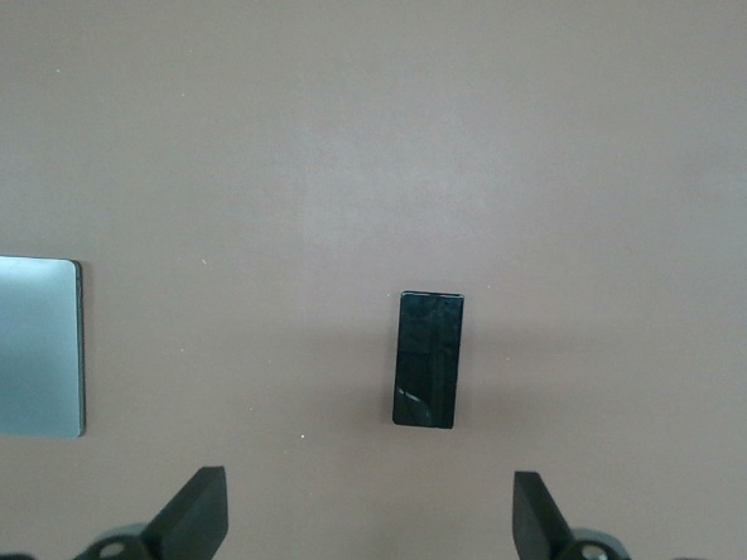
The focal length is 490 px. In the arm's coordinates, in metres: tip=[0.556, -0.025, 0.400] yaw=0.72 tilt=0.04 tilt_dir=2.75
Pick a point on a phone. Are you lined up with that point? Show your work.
Phone: pixel (429, 358)
Spot straight below the gripper: (399, 328)
Offset right in the picture: about 0.034 m
Offset up in the picture: about -0.035 m
Picture right, in the arm's axes = (cos(yaw), sin(yaw)) = (cos(0.72), sin(0.72)) = (0.752, 0.659)
Picture up, in the arm's axes = (-sin(yaw), cos(yaw)) = (-0.659, 0.752)
Move = offset right * picture right + offset up * picture up = 0.034 * (0.752, 0.659) + (-0.035) * (-0.659, 0.752) = (0.049, -0.004) m
New position = tip + move = (0.556, -0.025) + (0.049, -0.004) = (0.605, -0.029) m
Length of the move = sqrt(0.049^2 + (-0.004)^2) = 0.049 m
Lined up (within 0.02 m)? 0.049 >= 0.02, so no
